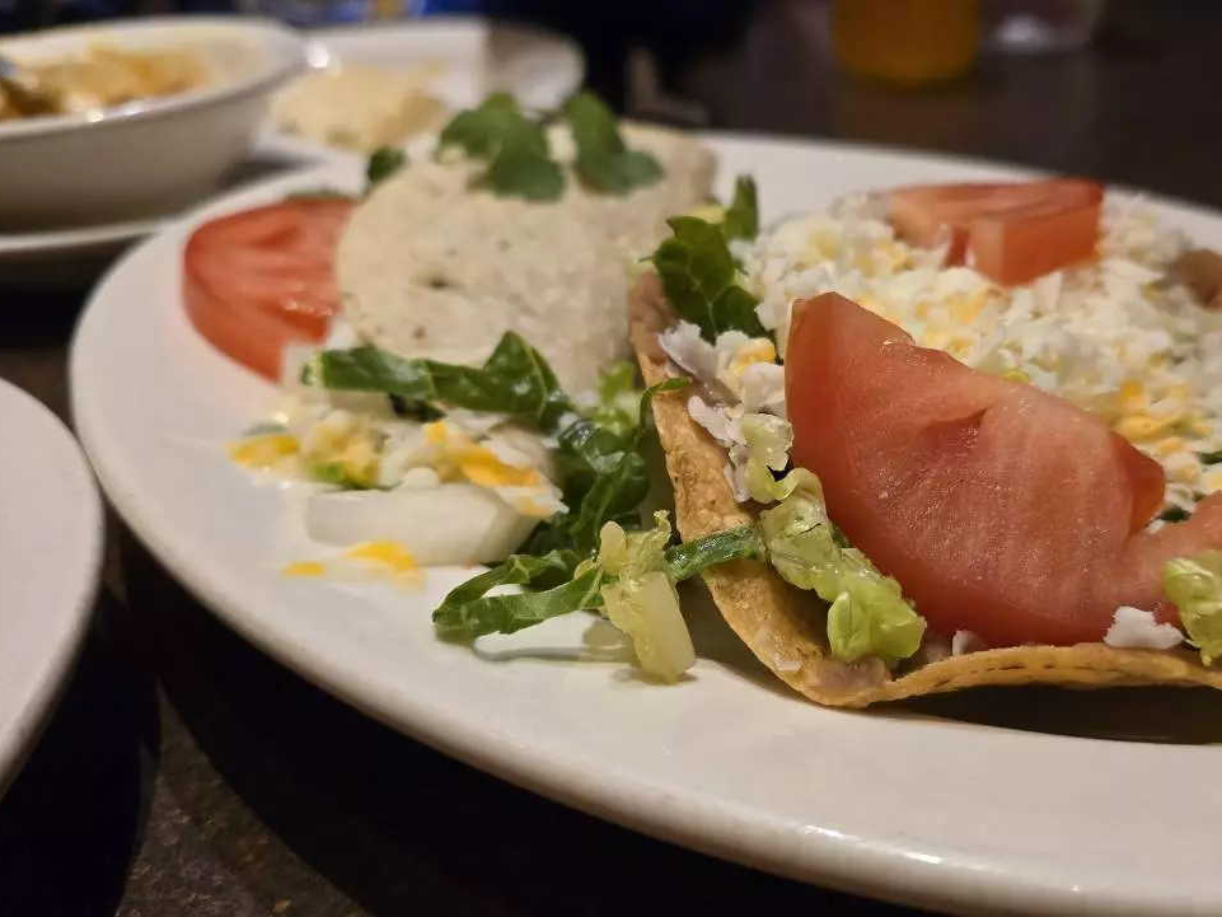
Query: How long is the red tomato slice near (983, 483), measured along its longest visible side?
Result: 7.6 centimetres.
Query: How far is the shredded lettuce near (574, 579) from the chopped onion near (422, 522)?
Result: 3.5 centimetres.
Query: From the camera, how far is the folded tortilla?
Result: 26.8 centimetres.
